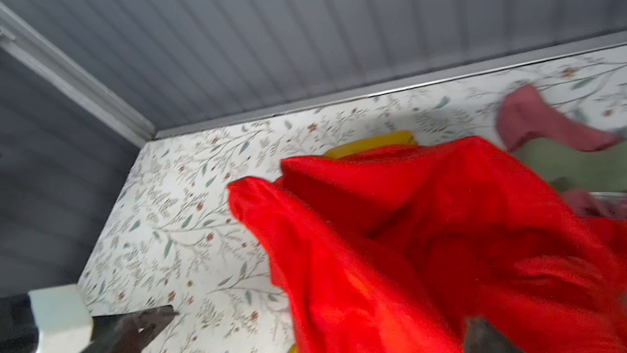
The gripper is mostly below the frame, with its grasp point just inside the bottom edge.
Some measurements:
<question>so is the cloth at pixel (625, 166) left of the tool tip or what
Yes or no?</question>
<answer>No</answer>
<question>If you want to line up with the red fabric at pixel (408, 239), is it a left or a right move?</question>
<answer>Right, as far as I can tell.</answer>
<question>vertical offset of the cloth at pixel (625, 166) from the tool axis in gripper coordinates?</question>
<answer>The up/down offset of the cloth at pixel (625, 166) from the tool axis, in the tool frame, is 2.6 inches down.</answer>
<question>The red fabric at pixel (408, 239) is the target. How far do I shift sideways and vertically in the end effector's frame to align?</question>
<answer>Shift 3.6 inches to the right and 4.0 inches down.</answer>
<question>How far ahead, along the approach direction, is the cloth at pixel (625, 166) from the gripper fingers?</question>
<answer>It's 8.1 inches.</answer>
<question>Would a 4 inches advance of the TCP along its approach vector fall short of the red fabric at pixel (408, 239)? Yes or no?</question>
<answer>Yes</answer>
